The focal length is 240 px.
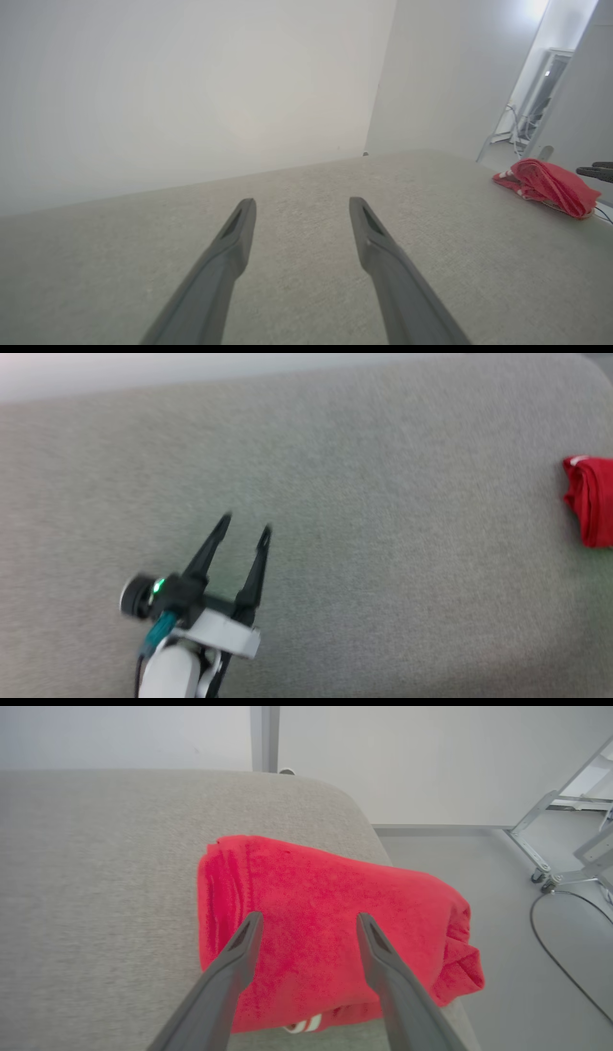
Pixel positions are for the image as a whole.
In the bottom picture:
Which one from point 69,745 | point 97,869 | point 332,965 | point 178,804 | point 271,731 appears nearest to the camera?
point 332,965

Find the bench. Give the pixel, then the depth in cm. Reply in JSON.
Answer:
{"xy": [95, 897], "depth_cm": 17.6}

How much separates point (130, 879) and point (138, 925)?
45 millimetres

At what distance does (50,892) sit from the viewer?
0.171 meters

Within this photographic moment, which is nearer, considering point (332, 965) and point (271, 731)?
point (332, 965)

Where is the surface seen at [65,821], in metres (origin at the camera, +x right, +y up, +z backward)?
(-0.232, 0.055, -0.219)

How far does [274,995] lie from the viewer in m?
0.134

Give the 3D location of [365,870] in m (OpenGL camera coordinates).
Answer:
(0.045, 0.006, -0.181)

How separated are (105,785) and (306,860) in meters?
0.271

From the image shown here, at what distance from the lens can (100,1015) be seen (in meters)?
0.136

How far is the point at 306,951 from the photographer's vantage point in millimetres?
146

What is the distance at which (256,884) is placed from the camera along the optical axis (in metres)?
0.154

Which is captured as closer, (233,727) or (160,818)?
(160,818)

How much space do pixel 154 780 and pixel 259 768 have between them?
0.293 m

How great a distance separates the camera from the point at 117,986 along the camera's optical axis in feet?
0.479

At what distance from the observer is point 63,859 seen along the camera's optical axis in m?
0.190

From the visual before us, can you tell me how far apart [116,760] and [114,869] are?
346 millimetres

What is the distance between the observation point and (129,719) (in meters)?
0.373
